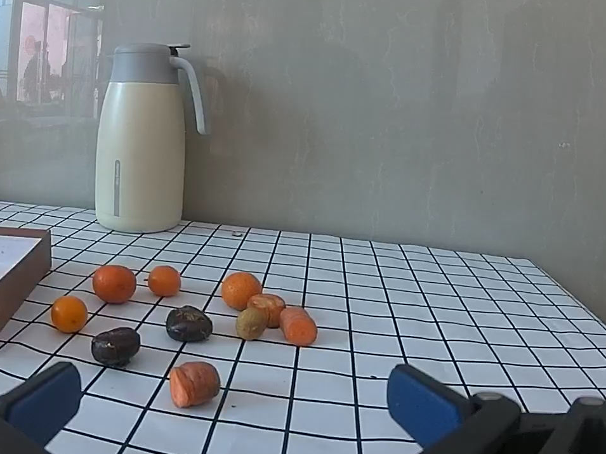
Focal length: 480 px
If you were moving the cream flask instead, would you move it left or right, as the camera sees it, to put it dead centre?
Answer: right
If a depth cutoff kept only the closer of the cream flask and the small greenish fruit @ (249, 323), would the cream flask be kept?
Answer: no
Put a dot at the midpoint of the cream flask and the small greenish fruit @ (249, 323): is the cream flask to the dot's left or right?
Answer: left
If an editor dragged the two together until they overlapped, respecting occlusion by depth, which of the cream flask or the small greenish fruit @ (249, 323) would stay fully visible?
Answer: the small greenish fruit
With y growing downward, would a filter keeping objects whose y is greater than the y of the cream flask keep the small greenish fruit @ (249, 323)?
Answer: yes
